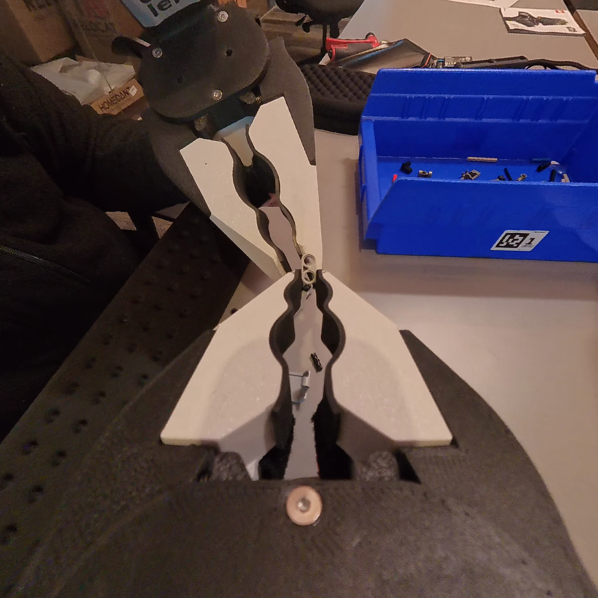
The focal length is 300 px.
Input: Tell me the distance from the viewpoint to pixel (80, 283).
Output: 25.4 centimetres, roughly.
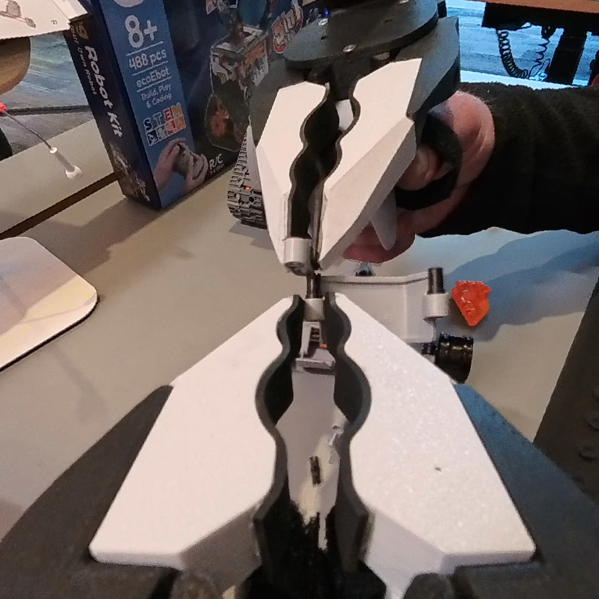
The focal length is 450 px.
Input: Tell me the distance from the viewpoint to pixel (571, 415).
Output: 25.0 centimetres, roughly.
